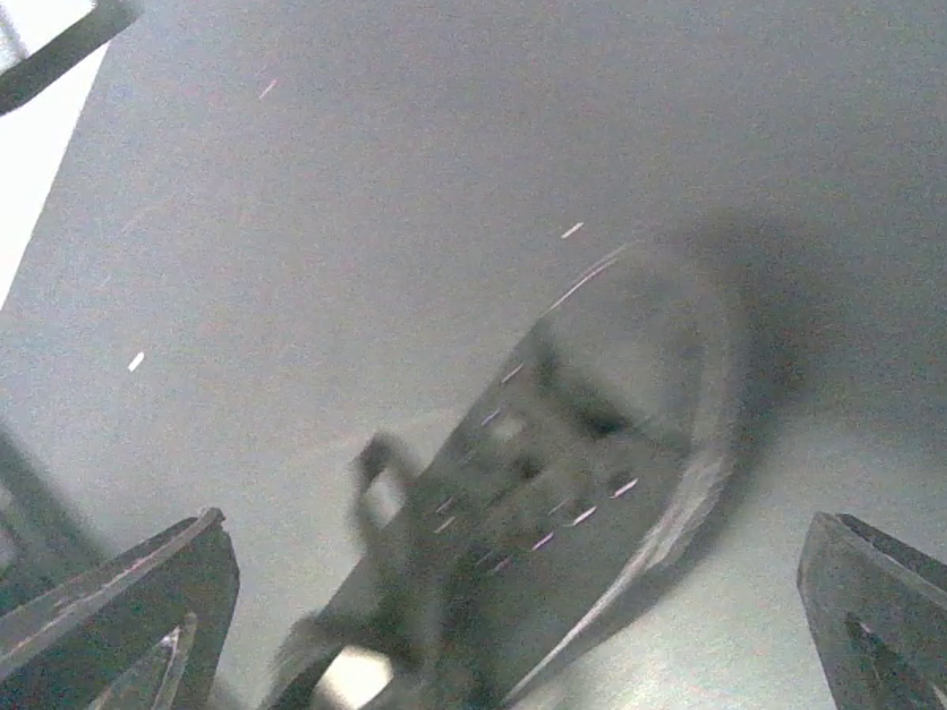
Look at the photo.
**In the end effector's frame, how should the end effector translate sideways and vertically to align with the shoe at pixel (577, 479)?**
Right: 1.9 centimeters, down: 5.0 centimeters.

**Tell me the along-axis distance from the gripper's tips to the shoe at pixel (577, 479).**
Roughly 7.7 centimeters.

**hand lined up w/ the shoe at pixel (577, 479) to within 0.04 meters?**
Nope.

